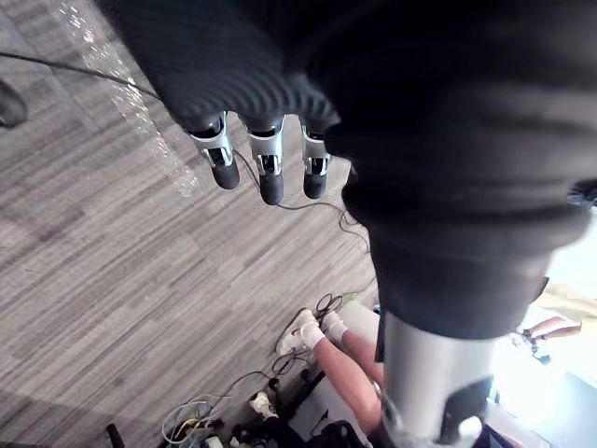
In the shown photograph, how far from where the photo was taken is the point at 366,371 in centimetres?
139.4

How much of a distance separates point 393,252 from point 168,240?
34.01 inches

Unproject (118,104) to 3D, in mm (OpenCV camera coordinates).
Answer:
(-391, -271, 587)

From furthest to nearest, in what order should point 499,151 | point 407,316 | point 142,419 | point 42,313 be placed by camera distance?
point 142,419 > point 42,313 > point 407,316 > point 499,151

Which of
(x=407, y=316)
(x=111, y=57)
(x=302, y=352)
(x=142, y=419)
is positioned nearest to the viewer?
(x=407, y=316)

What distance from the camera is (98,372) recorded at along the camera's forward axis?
34.87 inches

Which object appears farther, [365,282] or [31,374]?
[365,282]

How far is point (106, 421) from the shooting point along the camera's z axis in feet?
3.324

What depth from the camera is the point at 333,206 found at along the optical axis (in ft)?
4.325

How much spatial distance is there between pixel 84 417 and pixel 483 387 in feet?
4.236

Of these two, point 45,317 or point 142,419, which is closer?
point 45,317

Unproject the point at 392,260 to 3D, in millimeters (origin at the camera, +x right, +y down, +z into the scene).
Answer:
(22, 7, 72)

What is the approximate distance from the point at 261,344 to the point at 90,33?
54.73 inches

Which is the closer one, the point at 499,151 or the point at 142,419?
the point at 499,151

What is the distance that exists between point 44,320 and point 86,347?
0.528ft

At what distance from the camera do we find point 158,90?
3.30 inches

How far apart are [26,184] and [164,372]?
0.832m

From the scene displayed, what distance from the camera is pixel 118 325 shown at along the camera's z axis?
853mm

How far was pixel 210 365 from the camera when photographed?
1.275 metres

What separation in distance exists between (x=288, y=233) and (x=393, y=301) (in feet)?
3.636

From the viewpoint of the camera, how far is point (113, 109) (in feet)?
1.920

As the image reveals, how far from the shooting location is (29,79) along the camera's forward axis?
1.579 ft

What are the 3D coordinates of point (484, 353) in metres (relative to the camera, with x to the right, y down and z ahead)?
(0.046, 0.031, 0.074)
